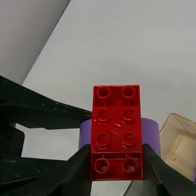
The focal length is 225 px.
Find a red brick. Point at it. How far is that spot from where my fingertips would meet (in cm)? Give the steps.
Where the fingertips would meet: at (118, 149), depth ≈ 14.9 cm
Red brick: at (117, 130), depth ≈ 13.6 cm
Forward = object depth - fingertip depth = 13.6 - 14.9 = -1.3 cm
Right of the fingertips ≈ 0.0 cm
Down from the fingertips ≈ -1.3 cm
Distance = √(forward² + right² + down²) = √((-1.3)² + 0.0² + (-1.3)²) = 1.8 cm
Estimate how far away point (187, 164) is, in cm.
35.8
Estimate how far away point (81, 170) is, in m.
0.106
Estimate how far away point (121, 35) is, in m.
0.529
